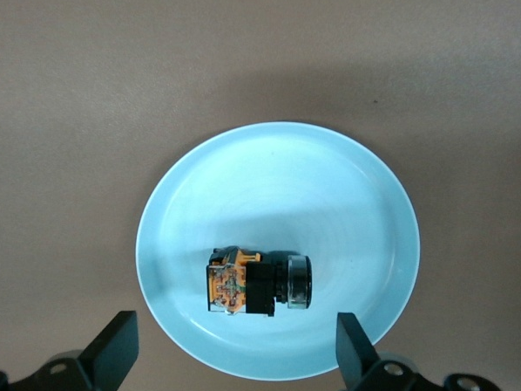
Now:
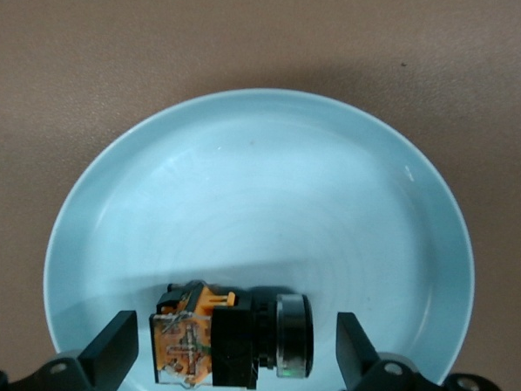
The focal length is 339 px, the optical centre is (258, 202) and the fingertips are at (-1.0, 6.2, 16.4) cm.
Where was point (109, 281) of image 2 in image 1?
[174, 246]
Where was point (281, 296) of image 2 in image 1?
[291, 256]
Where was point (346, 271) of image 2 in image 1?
[335, 240]
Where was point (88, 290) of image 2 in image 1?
[160, 252]
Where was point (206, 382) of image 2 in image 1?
[242, 310]
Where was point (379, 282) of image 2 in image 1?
[358, 248]
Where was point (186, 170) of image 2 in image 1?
[228, 171]
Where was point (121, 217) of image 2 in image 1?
[183, 203]
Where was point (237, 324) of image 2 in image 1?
[262, 273]
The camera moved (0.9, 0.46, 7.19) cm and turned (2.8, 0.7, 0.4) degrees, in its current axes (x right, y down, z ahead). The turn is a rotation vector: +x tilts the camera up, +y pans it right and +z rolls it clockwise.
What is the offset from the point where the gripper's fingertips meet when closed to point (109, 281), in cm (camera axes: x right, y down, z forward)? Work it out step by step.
Match in image 1: (174, 246)
Lens distortion: small
Corrected for the turn = (174, 246) rotated by (-2.8, -0.7, -0.4) degrees = (169, 264)
Shift in x = 169 - 109 = 60 px
Pixels from centre = 169 - 258 = -89 px
Depth = (focal length * move right - pixels from centre * move ahead) / shift = (339 * 0.9 - (-89) * 7.19) / 60 = (305.1 - (-639.91)) / 60 = 945.01 / 60 = 15.8 cm
Right of the camera = (x - centre x) * depth / focal length = (109 - 258) * 15.8 / 339 = -6.9 cm
Down from the camera = (y - centre y) * depth / focal length = (281 - 202) * 15.8 / 339 = 3.7 cm
From the fingertips = (right, down, depth) - fingertips = (-6.9, 3.7, 15.8) - (-1.0, 6.2, 16.4) = (-5.9, -2.5, -0.6) cm
Between the fingers? no
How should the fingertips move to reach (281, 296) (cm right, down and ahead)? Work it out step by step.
Match in image 1: (291, 256)
Lens distortion: small
Corrected for the turn = (291, 256) rotated by (-2.8, -0.7, -0.4) degrees = (288, 273)
Shift in y = 273 - 296 = -23 px
Pixels from centre = 273 - 202 = 71 px
Depth = (focal length * move down - pixels from centre * move ahead) / shift = (339 * 0.46 - 71 * 7.19) / (-23) = (155.94 - 510.49) / (-23) = -354.55 / (-23) = 15.4 cm
Right of the camera = (x - centre x) * depth / focal length = (281 - 258) * 15.4 / 339 = 1.0 cm
Down from the camera = (y - centre y) * depth / focal length = (296 - 202) * 15.4 / 339 = 4.3 cm
From the fingertips = (right, down, depth) - fingertips = (1.0, 4.3, 15.4) - (-1.0, 6.2, 16.4) = (2.0, -1.9, -1.0) cm
Between the fingers? no
